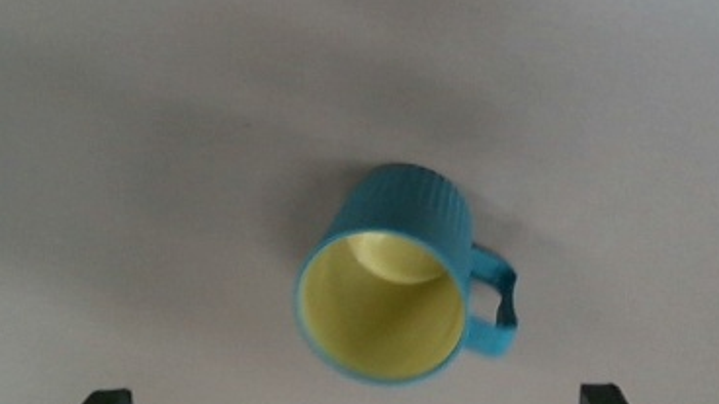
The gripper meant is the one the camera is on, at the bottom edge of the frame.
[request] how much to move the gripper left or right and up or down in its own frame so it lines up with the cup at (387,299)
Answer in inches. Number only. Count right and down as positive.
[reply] [0.1, 2.7]
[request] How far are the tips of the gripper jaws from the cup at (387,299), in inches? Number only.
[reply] 10.3
